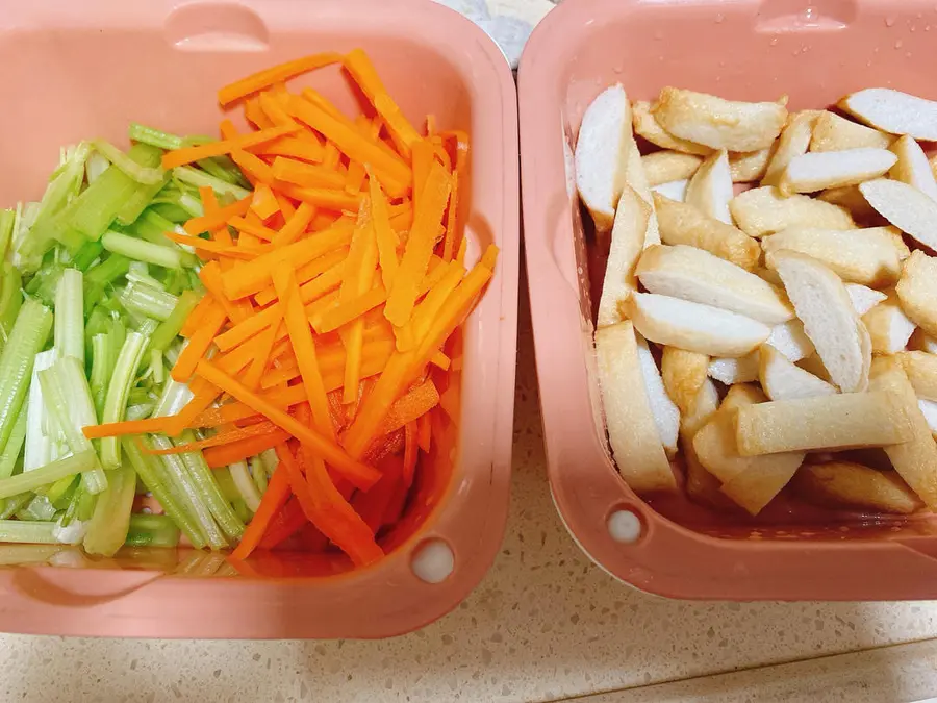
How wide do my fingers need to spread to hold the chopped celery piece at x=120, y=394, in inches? 0.3 in
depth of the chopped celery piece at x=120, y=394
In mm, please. 316 mm
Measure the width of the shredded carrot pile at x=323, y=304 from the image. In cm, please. 8.7 cm
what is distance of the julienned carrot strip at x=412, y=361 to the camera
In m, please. 0.290 m
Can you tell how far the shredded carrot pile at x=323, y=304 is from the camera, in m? 0.306 m
